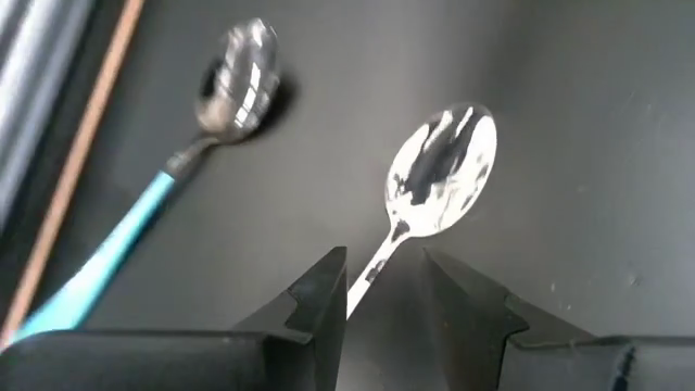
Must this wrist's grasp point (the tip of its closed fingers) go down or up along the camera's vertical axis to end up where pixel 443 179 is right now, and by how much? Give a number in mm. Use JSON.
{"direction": "up", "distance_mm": 27}

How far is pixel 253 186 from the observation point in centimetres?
15.9

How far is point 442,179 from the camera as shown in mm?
144

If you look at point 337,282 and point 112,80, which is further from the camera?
point 112,80

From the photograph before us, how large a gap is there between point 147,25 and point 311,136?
0.363 ft

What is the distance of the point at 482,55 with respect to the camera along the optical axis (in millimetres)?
161

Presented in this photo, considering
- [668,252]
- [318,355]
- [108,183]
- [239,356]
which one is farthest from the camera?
[108,183]

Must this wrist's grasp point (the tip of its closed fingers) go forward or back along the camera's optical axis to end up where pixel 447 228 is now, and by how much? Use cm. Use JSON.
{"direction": "forward", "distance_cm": 3.7}

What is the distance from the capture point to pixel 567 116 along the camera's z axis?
0.15m

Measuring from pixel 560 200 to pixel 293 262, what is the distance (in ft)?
0.38

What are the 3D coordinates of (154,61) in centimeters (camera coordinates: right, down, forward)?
(-10.0, -7.0, 17.8)

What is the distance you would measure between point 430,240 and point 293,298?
8.8 centimetres

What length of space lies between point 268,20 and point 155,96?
0.07m

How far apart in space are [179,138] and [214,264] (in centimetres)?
6.3

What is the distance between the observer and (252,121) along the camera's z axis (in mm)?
157

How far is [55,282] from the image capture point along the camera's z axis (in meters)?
0.16

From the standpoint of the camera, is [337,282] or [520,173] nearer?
[337,282]

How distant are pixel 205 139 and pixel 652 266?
196mm

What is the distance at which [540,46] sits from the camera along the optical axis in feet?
0.52

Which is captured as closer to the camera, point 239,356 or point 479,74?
point 239,356

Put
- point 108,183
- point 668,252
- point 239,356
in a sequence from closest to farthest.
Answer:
point 239,356 → point 668,252 → point 108,183

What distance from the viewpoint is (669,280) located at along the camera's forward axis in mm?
135

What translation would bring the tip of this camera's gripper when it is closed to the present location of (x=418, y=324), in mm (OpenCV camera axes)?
(17, 31, 31)

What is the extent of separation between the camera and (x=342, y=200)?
0.504 feet

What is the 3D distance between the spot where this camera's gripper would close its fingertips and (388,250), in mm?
38

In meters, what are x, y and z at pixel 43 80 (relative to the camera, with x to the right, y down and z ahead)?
(-0.142, -0.055, 0.161)

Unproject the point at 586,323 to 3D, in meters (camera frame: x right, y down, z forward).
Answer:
(0.091, 0.048, 0.134)
